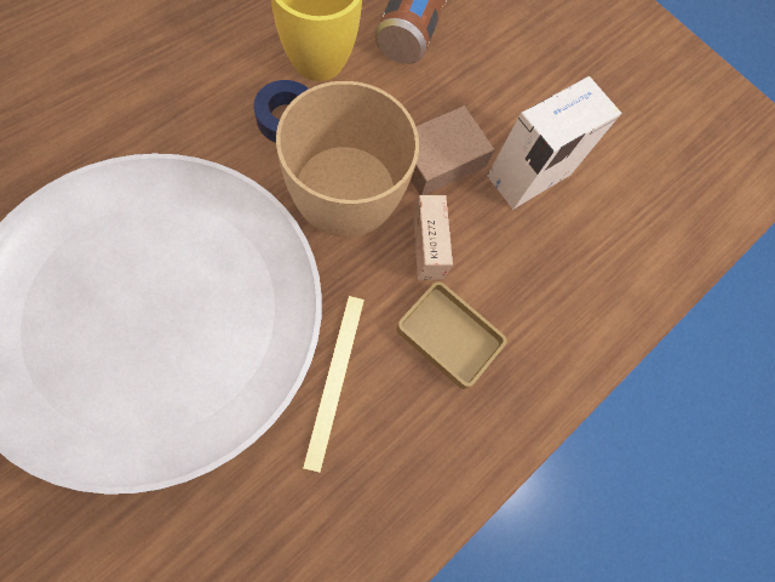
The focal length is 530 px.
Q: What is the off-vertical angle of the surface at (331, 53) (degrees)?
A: 7
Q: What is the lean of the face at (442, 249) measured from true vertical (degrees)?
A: 90
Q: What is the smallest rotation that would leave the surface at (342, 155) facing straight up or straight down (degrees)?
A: 0
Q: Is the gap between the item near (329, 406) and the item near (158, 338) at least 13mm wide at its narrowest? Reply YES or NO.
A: YES
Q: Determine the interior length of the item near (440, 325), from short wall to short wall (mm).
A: 74
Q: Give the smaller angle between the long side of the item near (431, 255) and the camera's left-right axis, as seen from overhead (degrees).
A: 87
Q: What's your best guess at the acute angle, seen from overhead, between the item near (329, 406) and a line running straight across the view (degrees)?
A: 77
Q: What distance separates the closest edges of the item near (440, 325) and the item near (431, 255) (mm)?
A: 7
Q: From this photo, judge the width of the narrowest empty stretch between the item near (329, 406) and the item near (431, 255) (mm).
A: 52
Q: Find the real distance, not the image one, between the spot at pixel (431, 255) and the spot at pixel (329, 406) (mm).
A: 148
